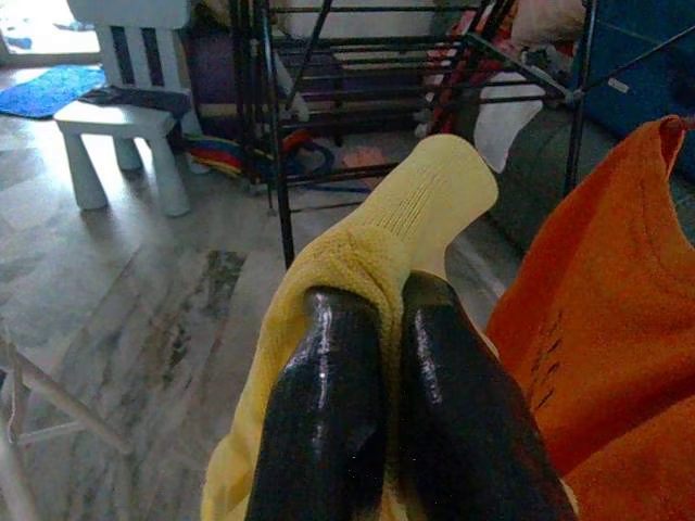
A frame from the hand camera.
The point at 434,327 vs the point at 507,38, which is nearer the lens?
the point at 434,327

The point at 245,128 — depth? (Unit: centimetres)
113.4 centimetres

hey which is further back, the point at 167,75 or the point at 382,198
the point at 167,75

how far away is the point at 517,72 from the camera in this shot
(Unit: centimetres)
83.0 centimetres

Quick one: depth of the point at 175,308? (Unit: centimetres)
95.0 centimetres

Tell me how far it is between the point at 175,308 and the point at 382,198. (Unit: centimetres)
94.2 centimetres

